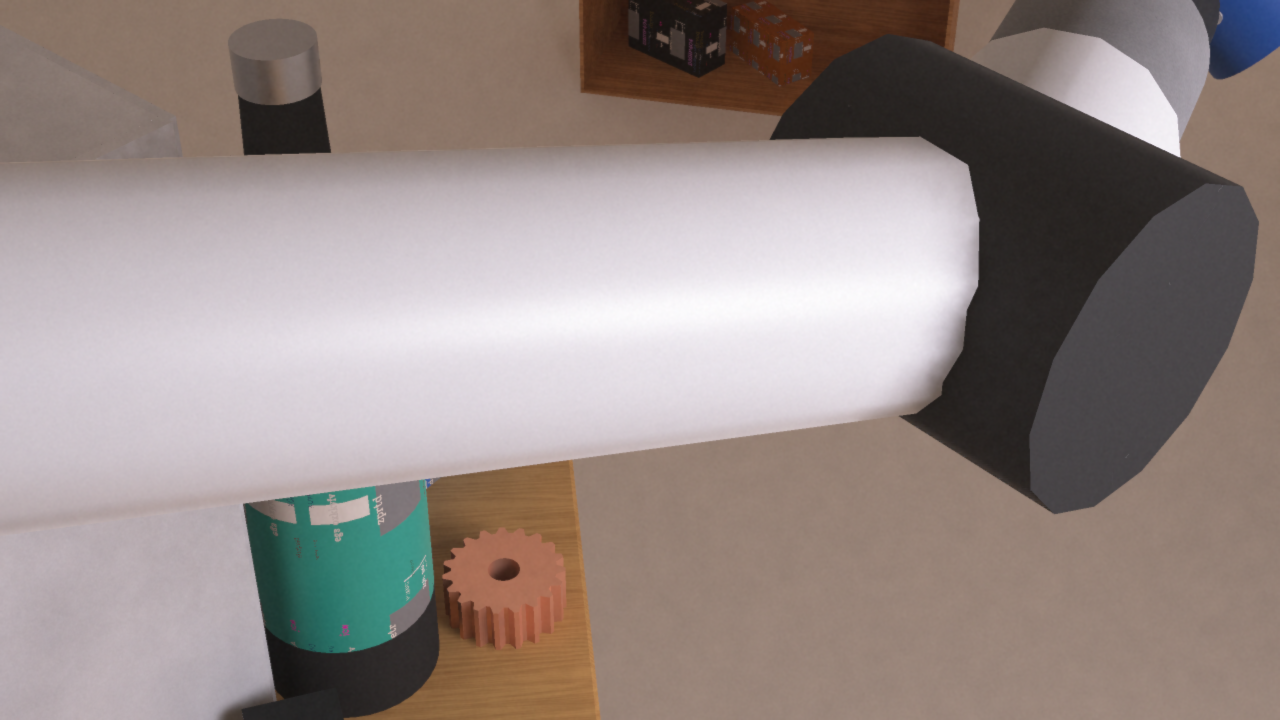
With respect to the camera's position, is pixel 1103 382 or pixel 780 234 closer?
pixel 780 234

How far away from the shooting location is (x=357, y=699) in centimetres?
77.1

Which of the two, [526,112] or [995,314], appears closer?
[995,314]

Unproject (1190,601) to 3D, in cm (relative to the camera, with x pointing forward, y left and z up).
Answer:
(196.7, -59.2, -26.0)

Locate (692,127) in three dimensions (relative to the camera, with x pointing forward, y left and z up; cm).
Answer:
(274.8, -7.9, 34.9)

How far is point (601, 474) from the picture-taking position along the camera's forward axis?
6.973 feet

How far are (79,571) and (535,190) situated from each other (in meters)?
0.324

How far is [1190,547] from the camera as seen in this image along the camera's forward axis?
2.033 meters

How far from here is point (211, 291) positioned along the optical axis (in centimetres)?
34.0

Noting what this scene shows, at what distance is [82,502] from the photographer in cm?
34.2

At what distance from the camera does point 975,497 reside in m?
2.097

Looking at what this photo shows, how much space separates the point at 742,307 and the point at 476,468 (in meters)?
0.068

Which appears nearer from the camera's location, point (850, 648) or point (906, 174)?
point (906, 174)

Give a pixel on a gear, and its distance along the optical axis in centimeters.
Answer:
[504, 588], 80.6 centimeters

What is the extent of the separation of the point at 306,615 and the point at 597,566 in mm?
1274

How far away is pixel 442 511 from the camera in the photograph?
879 millimetres

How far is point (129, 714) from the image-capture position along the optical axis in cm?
68.8

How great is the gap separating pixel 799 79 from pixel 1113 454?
2.424 m
